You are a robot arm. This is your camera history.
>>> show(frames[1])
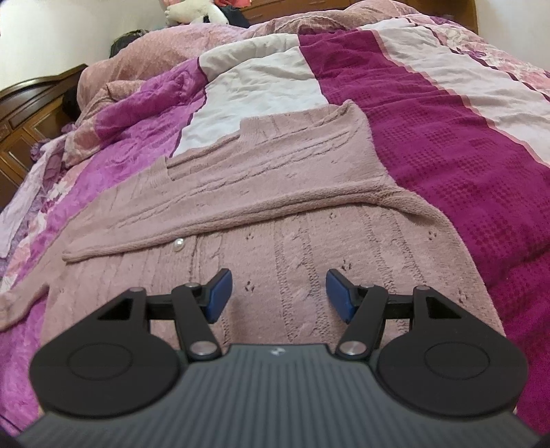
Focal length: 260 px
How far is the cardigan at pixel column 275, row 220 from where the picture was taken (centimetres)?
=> 22.6 cm
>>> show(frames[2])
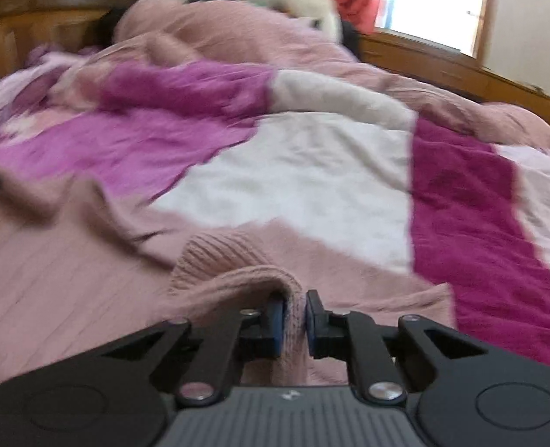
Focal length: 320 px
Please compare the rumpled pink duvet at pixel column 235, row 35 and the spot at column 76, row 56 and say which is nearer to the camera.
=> the rumpled pink duvet at pixel column 235, row 35
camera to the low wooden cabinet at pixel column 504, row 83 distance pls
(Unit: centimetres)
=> 166.9 cm
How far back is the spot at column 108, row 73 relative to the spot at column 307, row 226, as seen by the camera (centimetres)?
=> 28.9 cm
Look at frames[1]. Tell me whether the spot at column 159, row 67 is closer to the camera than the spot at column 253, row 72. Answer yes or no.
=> no
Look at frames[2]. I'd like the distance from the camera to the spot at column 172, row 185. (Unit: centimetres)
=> 38.7 cm
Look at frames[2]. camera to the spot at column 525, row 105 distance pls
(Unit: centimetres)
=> 160.2 cm
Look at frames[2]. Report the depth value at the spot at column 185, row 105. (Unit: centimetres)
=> 60.2 cm
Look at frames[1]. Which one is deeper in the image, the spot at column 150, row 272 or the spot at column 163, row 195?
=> the spot at column 163, row 195
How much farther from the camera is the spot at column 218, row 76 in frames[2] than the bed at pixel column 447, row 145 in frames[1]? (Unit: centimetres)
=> 41.5 cm
